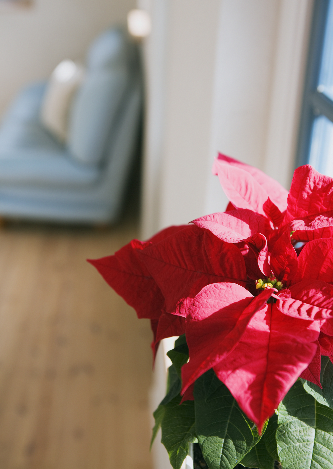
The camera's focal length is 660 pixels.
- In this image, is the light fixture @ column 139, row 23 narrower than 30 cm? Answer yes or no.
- Yes
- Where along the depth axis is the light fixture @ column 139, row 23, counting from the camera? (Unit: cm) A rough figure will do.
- About 308 cm
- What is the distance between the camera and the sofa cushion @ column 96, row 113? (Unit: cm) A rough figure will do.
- About 300 cm
